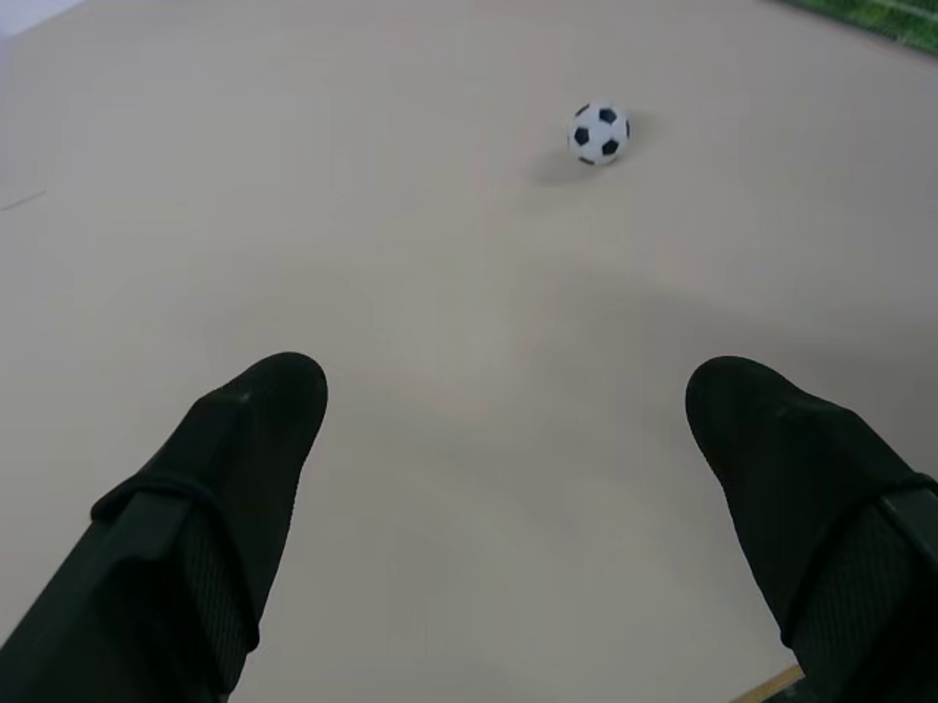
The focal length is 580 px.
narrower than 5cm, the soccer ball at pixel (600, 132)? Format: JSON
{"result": true}

